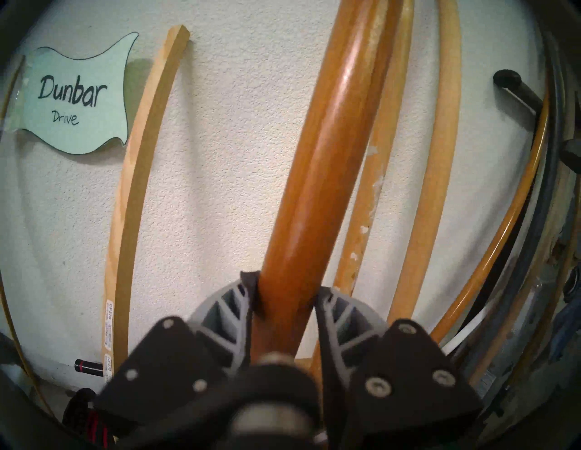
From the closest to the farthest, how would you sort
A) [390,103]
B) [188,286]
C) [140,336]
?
1. [390,103]
2. [188,286]
3. [140,336]

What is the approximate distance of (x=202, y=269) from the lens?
356 millimetres

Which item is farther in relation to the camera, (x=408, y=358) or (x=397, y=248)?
(x=397, y=248)

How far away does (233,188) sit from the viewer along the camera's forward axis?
0.312 meters

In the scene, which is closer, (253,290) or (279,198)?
(253,290)

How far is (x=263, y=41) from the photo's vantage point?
24.5cm

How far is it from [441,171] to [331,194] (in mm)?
224

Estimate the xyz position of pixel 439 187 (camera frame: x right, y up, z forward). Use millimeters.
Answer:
(181, 44, 248)

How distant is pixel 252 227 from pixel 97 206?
9.10 inches

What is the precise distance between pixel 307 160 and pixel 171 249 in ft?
1.009

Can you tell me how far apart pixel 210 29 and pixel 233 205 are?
229 mm

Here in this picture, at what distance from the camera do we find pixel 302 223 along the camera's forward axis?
0.331ft

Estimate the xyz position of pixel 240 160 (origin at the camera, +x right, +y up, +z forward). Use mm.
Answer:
(-66, 88, 299)

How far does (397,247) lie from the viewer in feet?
1.375

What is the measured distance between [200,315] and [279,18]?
0.329 metres

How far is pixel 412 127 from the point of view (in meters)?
0.327

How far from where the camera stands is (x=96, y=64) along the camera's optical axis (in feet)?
0.661

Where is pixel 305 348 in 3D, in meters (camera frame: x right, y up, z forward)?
(0.038, -0.290, 0.495)

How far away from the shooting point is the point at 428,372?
0.185 feet

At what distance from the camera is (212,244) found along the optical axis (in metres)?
0.342

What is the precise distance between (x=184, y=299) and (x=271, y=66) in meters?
0.387

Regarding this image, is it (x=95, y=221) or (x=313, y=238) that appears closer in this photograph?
(x=313, y=238)

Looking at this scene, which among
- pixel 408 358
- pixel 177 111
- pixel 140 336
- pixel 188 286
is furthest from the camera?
pixel 140 336
